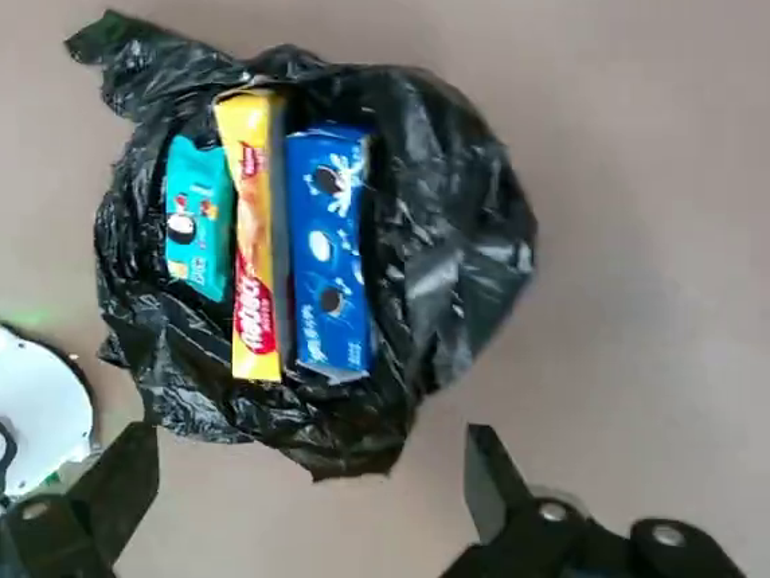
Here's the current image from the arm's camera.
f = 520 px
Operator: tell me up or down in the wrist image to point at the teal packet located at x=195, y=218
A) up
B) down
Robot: A
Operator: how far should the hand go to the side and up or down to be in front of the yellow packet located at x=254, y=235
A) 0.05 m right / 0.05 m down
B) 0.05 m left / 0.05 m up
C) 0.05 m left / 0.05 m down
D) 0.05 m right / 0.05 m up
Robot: B
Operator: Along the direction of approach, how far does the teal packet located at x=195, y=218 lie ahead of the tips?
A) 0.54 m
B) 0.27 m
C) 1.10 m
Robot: B
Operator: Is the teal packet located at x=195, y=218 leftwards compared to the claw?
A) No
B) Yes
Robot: B
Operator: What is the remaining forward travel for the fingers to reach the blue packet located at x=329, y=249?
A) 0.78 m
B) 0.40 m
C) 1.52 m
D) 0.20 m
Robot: D
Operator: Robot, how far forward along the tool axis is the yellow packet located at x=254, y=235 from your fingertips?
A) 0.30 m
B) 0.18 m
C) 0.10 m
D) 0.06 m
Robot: B
